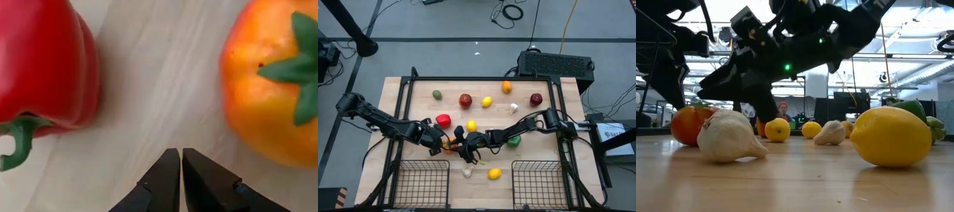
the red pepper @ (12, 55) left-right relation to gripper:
Left
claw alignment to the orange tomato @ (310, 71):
Right: 1.9 inches and up: 1.4 inches
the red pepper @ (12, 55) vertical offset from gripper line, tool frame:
Up: 1.6 inches
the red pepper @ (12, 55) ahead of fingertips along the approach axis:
0.6 inches
